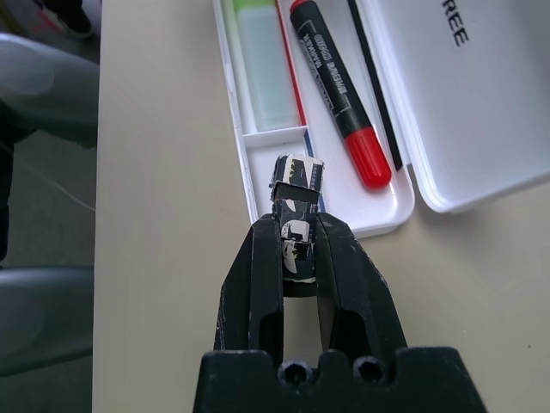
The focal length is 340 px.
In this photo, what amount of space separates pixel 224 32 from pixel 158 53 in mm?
43

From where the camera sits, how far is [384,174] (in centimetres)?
17.7

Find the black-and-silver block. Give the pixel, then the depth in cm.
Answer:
[296,216], 11.4 cm

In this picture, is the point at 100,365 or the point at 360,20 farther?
the point at 360,20

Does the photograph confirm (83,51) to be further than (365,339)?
Yes

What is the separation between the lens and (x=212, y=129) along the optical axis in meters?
0.20

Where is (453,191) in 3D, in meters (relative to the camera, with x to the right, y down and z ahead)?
(0.084, -0.007, 0.154)

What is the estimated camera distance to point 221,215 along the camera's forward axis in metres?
0.18

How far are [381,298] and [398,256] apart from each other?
4.27 inches

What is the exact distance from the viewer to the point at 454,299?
6.87 inches

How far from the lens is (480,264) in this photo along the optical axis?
0.18 meters

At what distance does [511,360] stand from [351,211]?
0.11 meters

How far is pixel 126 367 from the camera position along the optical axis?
16.1 cm

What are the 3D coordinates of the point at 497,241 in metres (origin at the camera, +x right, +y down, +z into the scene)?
(0.125, 0.020, 0.185)

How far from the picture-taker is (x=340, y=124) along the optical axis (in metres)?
0.19

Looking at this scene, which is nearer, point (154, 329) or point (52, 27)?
point (154, 329)

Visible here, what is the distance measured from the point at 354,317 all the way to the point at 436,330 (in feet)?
0.39

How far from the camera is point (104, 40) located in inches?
8.18
